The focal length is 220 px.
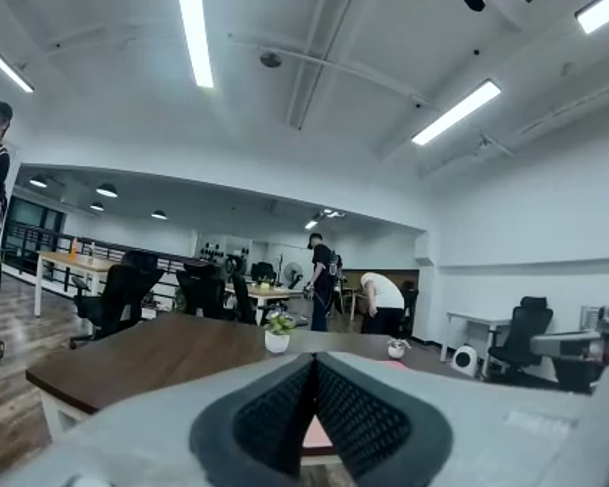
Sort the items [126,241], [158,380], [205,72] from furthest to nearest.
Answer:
1. [126,241]
2. [205,72]
3. [158,380]

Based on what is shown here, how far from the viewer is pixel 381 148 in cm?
339.8

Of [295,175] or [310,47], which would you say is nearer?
[310,47]

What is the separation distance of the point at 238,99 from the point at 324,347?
3.58 meters

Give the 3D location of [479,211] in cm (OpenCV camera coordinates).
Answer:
(259.4, -48.3, 265.2)

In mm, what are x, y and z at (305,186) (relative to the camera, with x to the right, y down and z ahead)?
(22, -867, 3220)

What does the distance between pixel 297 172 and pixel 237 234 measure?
218.4 centimetres

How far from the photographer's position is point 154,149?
2.75 meters

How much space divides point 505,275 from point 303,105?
362.5 cm

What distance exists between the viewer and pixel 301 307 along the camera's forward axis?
209.86 inches

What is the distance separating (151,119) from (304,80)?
2.46 m

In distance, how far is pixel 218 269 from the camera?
1807 mm

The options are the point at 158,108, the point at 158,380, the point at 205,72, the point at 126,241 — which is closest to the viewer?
the point at 158,380

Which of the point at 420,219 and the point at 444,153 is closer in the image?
the point at 444,153

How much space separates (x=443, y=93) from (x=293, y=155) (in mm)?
2256

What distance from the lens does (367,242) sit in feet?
18.42

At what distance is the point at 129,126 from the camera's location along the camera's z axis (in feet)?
8.67

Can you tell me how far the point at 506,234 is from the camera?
219.7 cm

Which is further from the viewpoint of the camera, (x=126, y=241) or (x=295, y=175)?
(x=126, y=241)

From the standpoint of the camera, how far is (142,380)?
36.8cm

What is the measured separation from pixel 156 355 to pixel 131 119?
155.76 inches

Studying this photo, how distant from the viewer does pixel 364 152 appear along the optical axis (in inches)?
136.43

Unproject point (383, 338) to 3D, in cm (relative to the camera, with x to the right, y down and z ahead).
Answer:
(42.1, 51.1, 105.6)
